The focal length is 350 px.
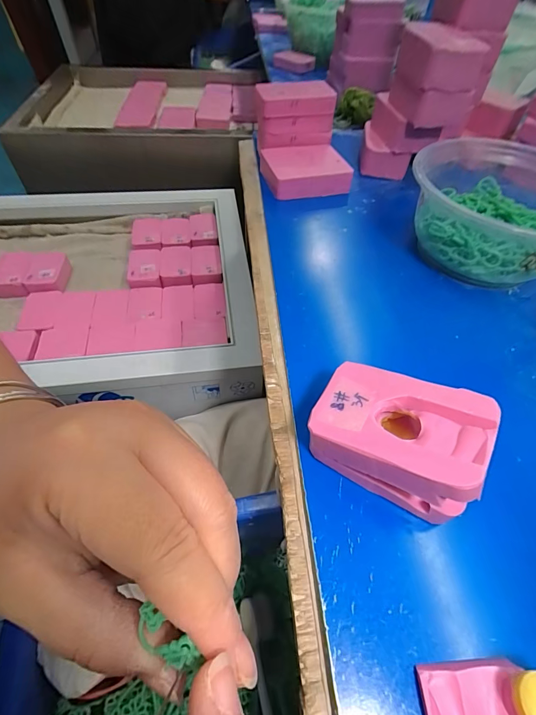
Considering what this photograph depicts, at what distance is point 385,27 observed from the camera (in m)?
0.457

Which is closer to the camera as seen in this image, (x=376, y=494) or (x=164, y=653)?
(x=164, y=653)

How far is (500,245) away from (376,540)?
21.7 cm

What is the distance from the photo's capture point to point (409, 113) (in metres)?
0.309

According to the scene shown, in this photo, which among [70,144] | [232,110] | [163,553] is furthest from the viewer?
[232,110]

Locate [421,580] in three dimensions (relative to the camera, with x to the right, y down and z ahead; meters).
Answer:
(0.064, 0.093, 0.147)

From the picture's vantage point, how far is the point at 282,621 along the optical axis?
23.1 cm

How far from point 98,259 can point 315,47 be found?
52.3 cm

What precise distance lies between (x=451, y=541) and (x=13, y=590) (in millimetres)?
163

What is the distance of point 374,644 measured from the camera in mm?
134

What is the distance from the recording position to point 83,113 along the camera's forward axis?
94.2cm

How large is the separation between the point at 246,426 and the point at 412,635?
11.05 inches

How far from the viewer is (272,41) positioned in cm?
72.8

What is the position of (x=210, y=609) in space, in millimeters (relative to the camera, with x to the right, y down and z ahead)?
(-15, 66, 92)

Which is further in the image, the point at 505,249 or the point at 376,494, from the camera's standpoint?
the point at 505,249

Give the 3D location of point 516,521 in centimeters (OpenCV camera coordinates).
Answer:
(11.4, 7.6, 16.2)

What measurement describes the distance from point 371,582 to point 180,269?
1.565 feet

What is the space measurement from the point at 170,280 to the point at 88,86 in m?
0.701

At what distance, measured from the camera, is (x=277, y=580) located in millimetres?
248

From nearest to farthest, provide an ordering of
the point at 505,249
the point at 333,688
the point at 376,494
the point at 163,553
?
the point at 163,553 → the point at 333,688 → the point at 376,494 → the point at 505,249

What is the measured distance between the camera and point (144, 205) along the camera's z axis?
2.008ft

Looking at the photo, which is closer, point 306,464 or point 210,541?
point 210,541

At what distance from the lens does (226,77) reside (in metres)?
0.860
